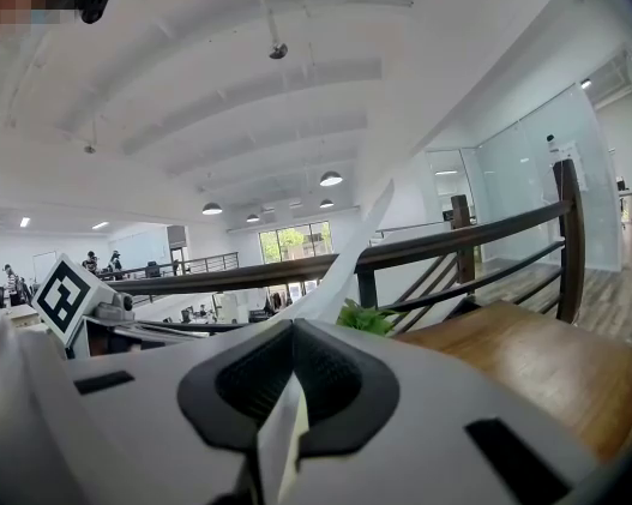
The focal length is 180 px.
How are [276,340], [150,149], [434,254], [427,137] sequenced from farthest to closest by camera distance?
[150,149] → [427,137] → [434,254] → [276,340]

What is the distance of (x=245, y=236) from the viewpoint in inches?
236.23

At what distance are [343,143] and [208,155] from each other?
3412mm

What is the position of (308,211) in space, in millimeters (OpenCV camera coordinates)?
(-227, -1361, 5967)

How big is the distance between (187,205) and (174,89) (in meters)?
3.779

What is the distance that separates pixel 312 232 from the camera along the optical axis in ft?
19.640

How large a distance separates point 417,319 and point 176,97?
481.1 centimetres

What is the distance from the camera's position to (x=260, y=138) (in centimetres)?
345.3

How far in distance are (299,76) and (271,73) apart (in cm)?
45.3

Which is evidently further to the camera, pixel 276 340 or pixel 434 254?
pixel 434 254

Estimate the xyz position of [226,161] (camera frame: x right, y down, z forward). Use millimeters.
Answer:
(-2259, -2310, 3905)

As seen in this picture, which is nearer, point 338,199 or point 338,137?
point 338,137

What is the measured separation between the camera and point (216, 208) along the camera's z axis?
406.0cm

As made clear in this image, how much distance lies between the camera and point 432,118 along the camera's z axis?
5.852ft

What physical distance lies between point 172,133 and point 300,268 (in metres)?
4.163

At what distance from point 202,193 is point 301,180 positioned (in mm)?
3290

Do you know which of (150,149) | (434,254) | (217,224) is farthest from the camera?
(217,224)

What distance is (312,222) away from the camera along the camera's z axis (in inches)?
234.25

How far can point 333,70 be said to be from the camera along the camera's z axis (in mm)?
2116

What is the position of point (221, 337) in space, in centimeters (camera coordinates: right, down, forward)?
(-4.4, 4.2, 7.7)

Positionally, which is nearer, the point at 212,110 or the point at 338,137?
the point at 212,110

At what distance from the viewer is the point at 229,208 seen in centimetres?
583.9

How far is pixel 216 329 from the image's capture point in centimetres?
64.6
